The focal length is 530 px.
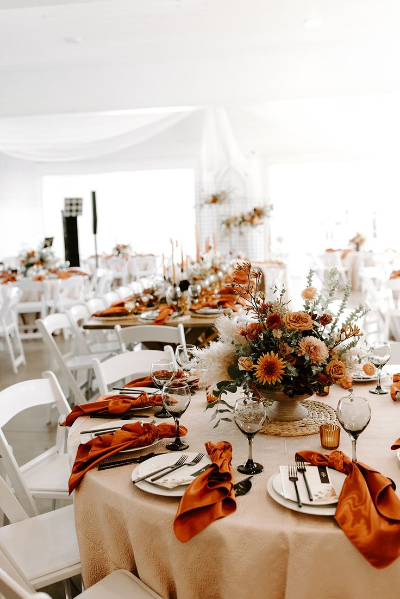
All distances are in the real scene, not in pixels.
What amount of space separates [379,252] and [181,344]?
7697 mm

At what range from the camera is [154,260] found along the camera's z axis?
11195 millimetres

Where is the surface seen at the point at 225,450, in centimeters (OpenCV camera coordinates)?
(8, 46, 162)

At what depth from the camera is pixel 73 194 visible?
1530 cm

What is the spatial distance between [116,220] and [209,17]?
10.5 metres

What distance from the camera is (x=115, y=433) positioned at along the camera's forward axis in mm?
1777

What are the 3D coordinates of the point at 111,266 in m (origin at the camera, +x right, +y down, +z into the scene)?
(-1.81, -0.68, 10.80)

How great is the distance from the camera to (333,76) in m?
6.14

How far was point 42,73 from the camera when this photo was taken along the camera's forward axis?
6.64 m

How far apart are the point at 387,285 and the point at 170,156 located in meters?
8.89

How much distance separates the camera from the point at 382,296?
645 centimetres

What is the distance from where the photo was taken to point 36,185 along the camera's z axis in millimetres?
14109

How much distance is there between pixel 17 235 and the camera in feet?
46.4

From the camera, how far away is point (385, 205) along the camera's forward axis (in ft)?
42.9

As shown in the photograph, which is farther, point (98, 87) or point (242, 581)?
point (98, 87)

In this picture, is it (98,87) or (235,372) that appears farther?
(98,87)

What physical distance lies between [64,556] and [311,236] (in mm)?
12660

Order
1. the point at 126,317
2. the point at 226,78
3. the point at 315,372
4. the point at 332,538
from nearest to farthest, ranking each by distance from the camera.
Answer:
the point at 332,538 → the point at 315,372 → the point at 126,317 → the point at 226,78

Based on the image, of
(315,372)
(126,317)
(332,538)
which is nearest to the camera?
(332,538)

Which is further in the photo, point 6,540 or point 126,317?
point 126,317

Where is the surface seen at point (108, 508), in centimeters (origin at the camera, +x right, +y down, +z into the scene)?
(-26, 60, 153)

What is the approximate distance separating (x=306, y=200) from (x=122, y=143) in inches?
221

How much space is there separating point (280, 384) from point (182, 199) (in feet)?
44.2
